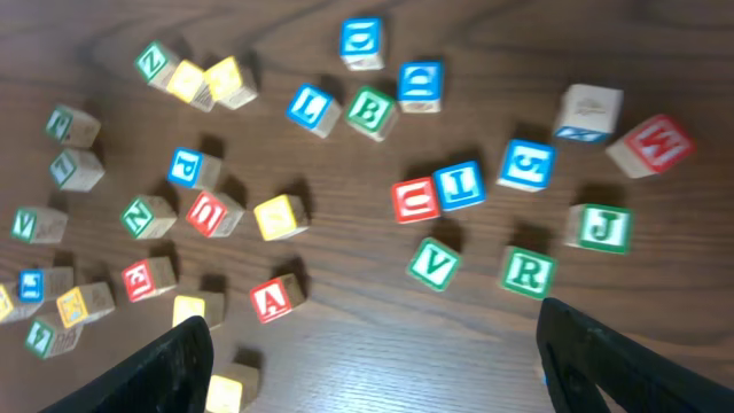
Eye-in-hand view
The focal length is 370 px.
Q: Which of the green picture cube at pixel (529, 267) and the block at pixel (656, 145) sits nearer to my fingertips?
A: The green picture cube.
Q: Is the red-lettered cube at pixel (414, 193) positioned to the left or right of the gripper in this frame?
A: Right.
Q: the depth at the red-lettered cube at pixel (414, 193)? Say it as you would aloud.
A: Twenty-eight centimetres.
